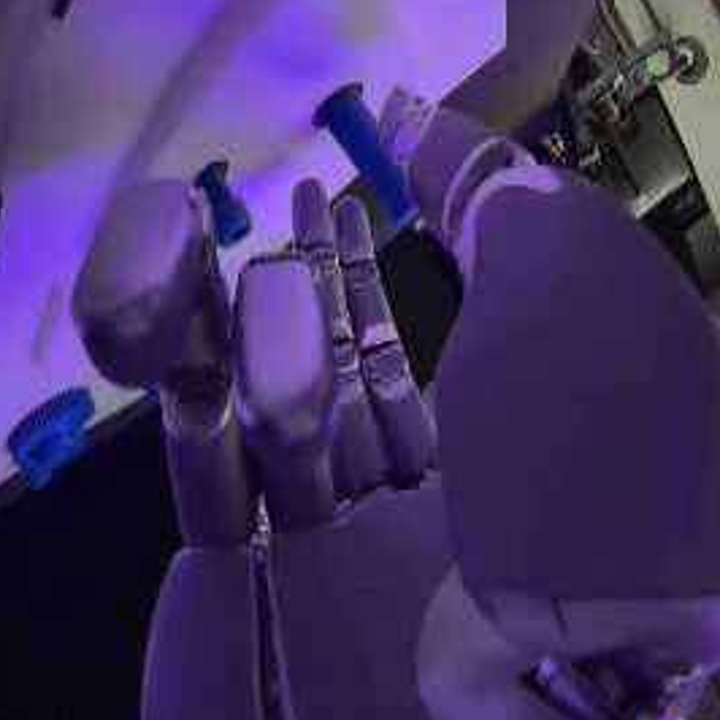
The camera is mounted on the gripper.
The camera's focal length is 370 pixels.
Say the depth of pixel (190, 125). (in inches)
3.5 inches.

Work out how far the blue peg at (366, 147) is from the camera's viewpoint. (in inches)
4.6 inches.

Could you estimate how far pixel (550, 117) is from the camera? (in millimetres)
465 millimetres.

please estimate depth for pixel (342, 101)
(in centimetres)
11.7 centimetres.

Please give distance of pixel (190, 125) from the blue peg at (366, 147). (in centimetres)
5.9 centimetres.

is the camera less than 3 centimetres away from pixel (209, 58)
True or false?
False.

